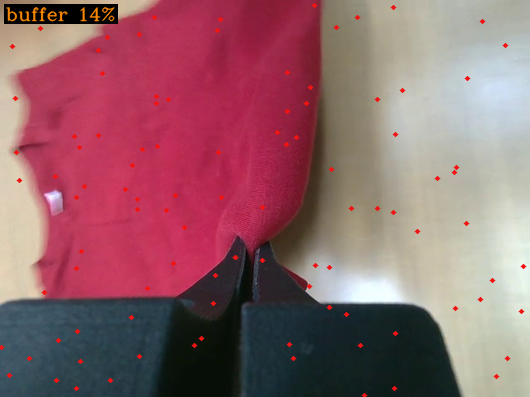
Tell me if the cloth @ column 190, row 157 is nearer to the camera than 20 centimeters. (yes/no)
No
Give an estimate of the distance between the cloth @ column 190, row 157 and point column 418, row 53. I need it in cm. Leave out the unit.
19.2
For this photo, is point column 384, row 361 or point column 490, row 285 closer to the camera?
point column 384, row 361
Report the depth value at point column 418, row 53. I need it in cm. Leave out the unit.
20.8
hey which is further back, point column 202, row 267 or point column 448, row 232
point column 202, row 267
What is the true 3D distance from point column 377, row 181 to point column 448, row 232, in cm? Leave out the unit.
5.5
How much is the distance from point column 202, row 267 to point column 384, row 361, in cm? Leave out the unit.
26.1
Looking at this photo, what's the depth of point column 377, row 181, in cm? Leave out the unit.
22.1
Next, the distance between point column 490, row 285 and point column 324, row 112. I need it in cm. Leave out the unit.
15.5
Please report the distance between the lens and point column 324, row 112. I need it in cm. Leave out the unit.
23.4
